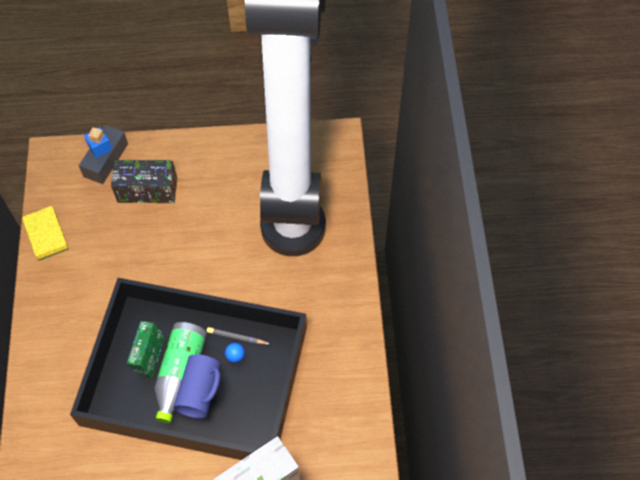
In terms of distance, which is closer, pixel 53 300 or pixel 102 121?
pixel 53 300

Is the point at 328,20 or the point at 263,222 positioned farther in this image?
the point at 328,20

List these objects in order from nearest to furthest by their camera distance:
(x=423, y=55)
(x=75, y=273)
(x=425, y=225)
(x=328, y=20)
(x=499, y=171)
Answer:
(x=423, y=55) < (x=425, y=225) < (x=75, y=273) < (x=499, y=171) < (x=328, y=20)

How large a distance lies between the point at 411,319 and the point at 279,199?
0.53 meters

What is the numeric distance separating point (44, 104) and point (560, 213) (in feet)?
5.60

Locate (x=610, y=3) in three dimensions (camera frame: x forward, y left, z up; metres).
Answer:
(3.311, -1.017, 0.828)

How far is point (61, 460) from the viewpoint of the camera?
185.5 centimetres

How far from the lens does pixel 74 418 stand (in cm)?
184.0

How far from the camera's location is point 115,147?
2.15 m

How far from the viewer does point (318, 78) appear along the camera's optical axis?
10.400 feet

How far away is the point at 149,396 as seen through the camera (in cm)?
191.2

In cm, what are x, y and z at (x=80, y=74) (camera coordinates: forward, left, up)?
(318.8, 80.7, 55.8)

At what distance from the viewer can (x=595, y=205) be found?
2928 mm

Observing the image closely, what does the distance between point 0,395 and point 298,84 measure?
120.4 cm

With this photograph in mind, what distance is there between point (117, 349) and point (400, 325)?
2.806 ft

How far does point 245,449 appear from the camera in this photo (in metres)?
1.79

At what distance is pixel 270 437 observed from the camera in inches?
73.60
